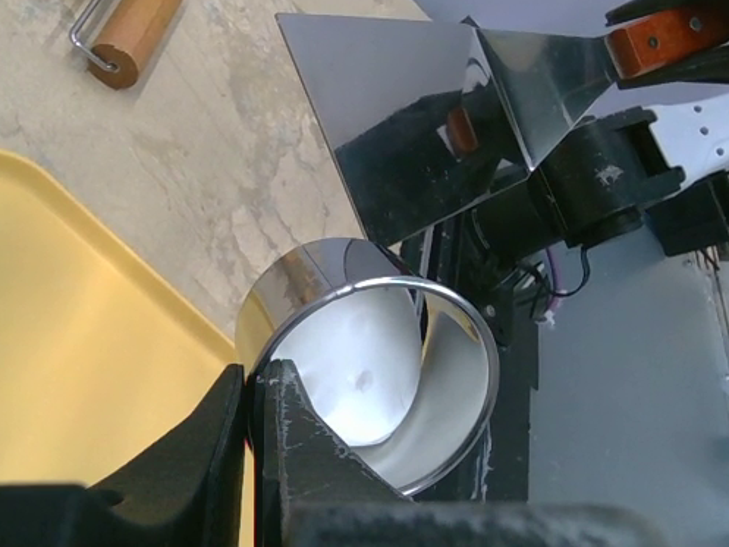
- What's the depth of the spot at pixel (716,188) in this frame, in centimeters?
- ~82.5 centimeters.
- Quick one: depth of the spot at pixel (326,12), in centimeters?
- ~52.9 centimeters.
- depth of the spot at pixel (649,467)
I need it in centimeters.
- ~61.4 centimeters.
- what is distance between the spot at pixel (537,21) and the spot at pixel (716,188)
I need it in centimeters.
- ~32.0 centimeters.
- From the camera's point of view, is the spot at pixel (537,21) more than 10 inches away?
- Yes.
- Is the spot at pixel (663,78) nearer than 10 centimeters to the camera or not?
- No.
